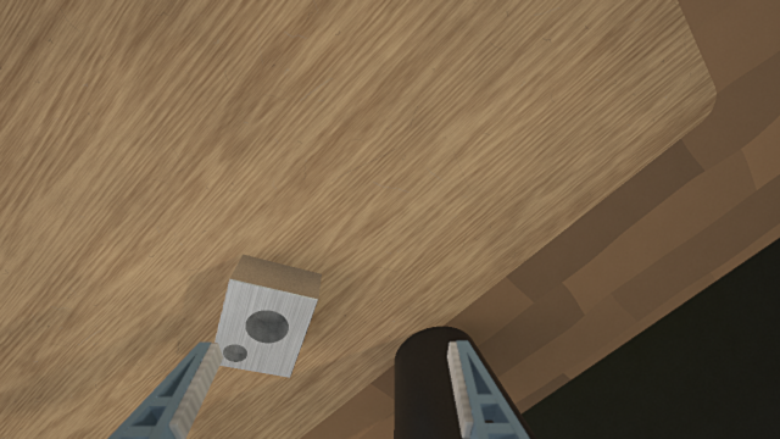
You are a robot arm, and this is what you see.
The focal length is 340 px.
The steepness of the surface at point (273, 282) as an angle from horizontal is 89°.
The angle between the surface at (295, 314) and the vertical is 90°.
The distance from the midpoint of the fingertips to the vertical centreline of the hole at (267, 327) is 6.5 cm.
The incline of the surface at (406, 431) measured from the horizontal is 83°.
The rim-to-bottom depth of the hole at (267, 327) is 1.7 cm.
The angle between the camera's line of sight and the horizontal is 65°.
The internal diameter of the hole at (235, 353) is 1.4 cm.
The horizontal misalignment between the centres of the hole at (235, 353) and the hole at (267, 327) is 2.7 cm.
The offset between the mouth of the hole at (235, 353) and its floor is 0.7 cm.
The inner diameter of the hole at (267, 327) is 2.4 cm.
